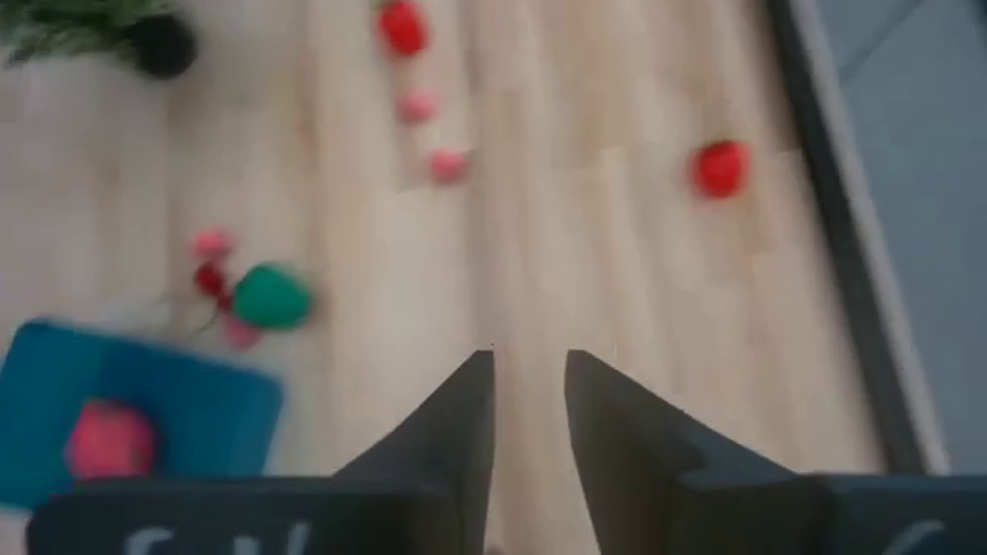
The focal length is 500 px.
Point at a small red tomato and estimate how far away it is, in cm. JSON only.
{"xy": [403, 45], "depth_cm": 42.6}
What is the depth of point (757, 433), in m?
0.361
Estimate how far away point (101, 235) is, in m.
0.437
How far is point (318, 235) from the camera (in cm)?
41.8
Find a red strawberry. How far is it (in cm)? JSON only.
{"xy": [720, 162], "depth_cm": 36.5}
